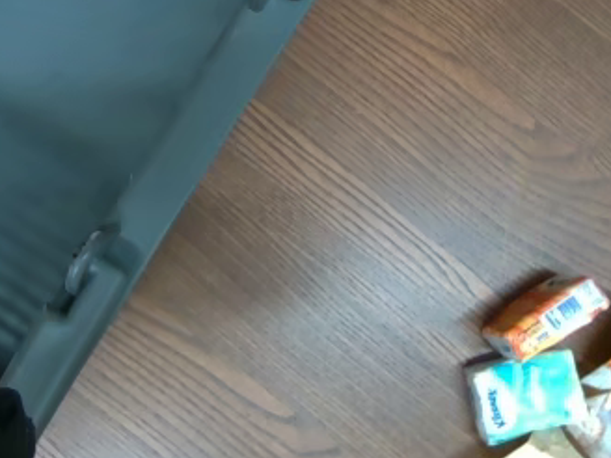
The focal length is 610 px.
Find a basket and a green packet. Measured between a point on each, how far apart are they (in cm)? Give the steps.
Basket: at (10, 32), depth: about 40.7 cm
Green packet: at (526, 393), depth: about 42.5 cm
Difference in the image plane: about 43.4 cm
Depth difference = 42.5 - 40.7 = 1.8 cm
Straight-line distance = sqrt(difference in the image plane^2 + depth difference^2) = sqrt(43.4^2 + 1.8^2) = 43.4 cm
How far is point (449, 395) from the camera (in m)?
0.450
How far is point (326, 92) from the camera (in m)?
0.451
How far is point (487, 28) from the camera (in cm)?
46.5
